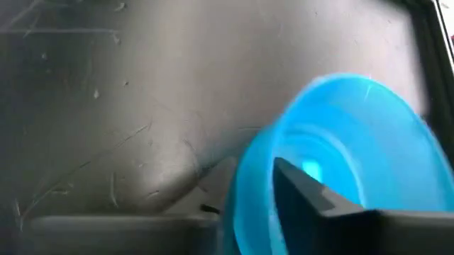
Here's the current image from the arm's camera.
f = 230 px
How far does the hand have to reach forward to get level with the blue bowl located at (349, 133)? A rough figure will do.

5 cm

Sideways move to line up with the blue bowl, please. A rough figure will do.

7 cm right

